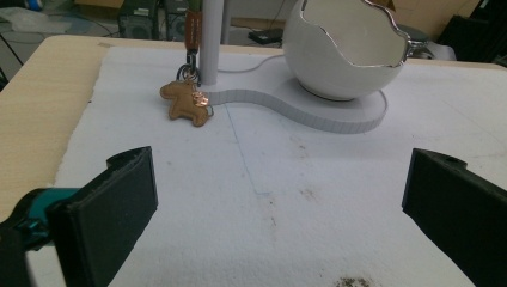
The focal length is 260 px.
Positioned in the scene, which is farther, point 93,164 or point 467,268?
point 93,164

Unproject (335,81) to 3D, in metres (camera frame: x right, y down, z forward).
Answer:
(0.083, -0.062, 0.263)

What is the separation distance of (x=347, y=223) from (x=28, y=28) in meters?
2.380

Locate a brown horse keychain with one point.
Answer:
(187,105)

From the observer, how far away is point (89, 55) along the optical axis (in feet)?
1.164

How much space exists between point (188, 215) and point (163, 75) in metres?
0.195

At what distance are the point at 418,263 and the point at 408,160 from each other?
116 millimetres

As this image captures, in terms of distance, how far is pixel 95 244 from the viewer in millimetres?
59

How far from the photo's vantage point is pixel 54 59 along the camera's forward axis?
33.3 centimetres

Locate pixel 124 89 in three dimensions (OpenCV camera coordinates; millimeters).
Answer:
(-135, -56, 271)

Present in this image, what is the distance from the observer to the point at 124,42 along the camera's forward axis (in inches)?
15.82

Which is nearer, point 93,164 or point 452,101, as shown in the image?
point 93,164

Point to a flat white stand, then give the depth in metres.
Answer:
(335,113), 0.282 metres

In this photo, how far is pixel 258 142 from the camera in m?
0.243

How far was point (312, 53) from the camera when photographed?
0.256m

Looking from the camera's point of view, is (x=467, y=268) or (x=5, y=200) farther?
(x=5, y=200)

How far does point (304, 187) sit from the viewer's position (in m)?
0.211

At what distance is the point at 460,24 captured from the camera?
2.485 m

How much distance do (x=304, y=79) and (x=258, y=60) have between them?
0.336 ft
